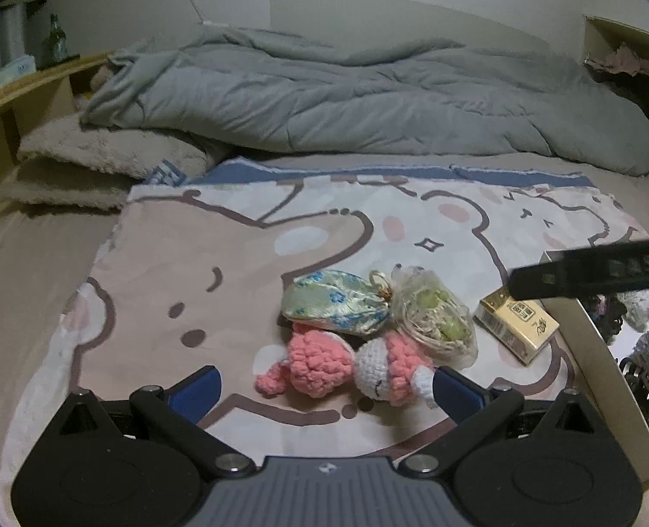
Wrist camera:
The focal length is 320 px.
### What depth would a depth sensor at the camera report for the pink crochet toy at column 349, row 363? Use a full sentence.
The pink crochet toy at column 349, row 363 appears at a camera distance of 21.9 centimeters.

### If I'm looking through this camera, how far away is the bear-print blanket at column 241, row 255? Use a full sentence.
The z-distance from the camera to the bear-print blanket at column 241, row 255 is 36.7 centimeters.

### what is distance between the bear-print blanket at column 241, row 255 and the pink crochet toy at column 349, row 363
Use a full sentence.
Between the bear-print blanket at column 241, row 255 and the pink crochet toy at column 349, row 363, the distance is 20.3 centimeters.

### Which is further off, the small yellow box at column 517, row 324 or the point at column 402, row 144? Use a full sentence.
Comparing the small yellow box at column 517, row 324 with the point at column 402, row 144, the object at greater depth is the point at column 402, row 144.

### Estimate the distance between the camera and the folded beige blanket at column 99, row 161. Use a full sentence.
Along the camera's viewing axis, the folded beige blanket at column 99, row 161 is 44.0 centimeters out.

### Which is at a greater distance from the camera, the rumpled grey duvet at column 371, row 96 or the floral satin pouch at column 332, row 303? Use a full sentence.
Of the rumpled grey duvet at column 371, row 96 and the floral satin pouch at column 332, row 303, the one sitting further away is the rumpled grey duvet.

